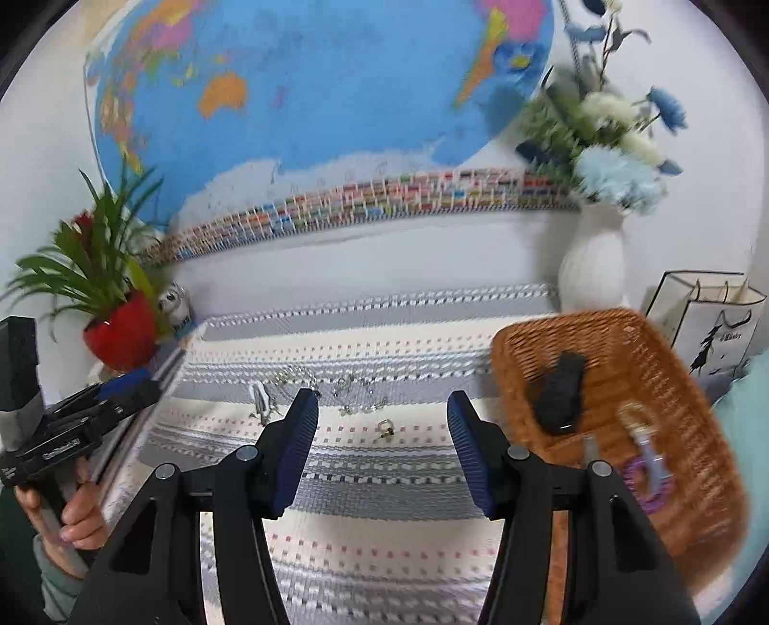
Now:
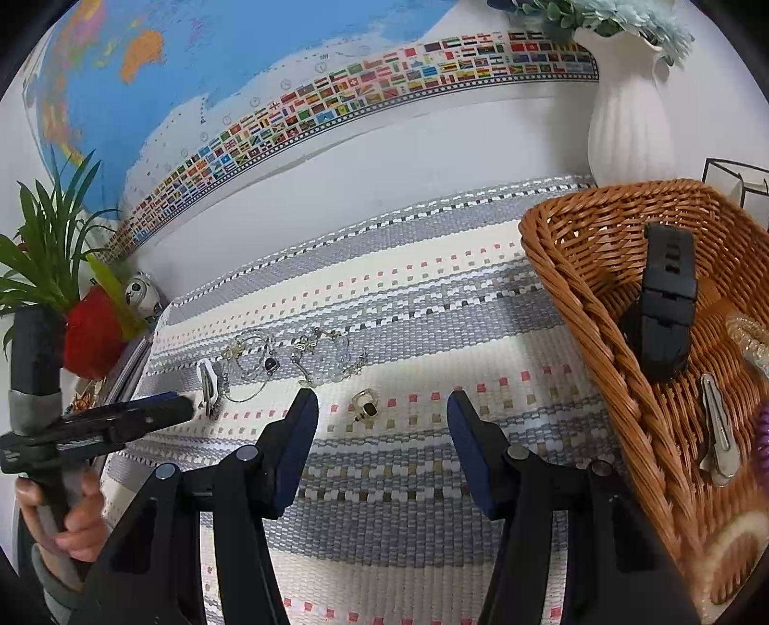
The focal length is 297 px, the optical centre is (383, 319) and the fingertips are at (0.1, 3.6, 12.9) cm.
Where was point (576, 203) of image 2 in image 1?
[531, 327]
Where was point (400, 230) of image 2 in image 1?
[414, 311]
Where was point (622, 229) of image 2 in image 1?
[562, 341]
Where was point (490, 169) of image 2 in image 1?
[487, 272]
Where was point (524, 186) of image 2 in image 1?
[508, 290]
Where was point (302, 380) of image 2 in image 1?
[341, 408]
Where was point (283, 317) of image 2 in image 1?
[321, 360]
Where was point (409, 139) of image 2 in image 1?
[432, 242]
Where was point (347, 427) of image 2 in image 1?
[374, 441]
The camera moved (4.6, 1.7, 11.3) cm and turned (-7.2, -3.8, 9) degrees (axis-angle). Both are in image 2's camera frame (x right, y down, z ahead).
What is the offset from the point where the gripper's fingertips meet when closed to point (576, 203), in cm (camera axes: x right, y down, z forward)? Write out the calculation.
Same point in image 1: (531, 327)
Lens distortion: too large to triangulate
Depth ≈ 12.7 cm
Right of the camera ≈ 10.6 cm
Down from the camera ≈ -6.4 cm
From the fingertips = (right, down, depth) - fingertips = (10.6, -6.4, 12.7) - (0.1, 3.6, 12.9) = (10.5, -10.0, -0.2) cm
Between the fingers? no
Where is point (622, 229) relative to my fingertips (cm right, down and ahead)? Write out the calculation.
Same point in image 1: (562, 341)
Lens distortion: too large to triangulate
Depth ≈ 13.0 cm
Right of the camera ≈ 14.6 cm
Down from the camera ≈ -5.5 cm
From the fingertips = (right, down, depth) - fingertips = (14.6, -5.5, 13.0) - (0.1, 3.6, 12.9) = (14.5, -9.1, 0.1) cm
Between the fingers? no
